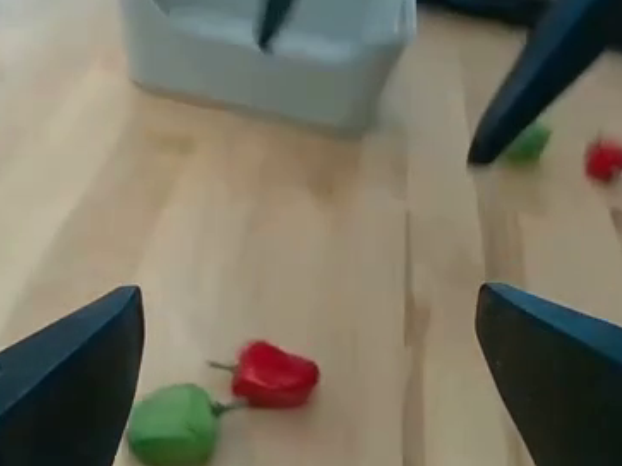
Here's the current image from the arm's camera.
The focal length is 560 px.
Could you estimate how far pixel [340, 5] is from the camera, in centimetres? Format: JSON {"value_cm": 44.3}
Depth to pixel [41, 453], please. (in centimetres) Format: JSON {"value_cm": 6.7}
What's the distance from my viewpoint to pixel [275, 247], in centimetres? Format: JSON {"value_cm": 30.6}
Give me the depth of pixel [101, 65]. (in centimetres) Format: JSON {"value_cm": 38.5}
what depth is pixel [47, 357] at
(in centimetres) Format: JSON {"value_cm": 7.1}
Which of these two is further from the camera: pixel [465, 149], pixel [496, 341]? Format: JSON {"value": "pixel [465, 149]"}
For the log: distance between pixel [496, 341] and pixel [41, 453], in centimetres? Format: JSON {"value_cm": 7.8}
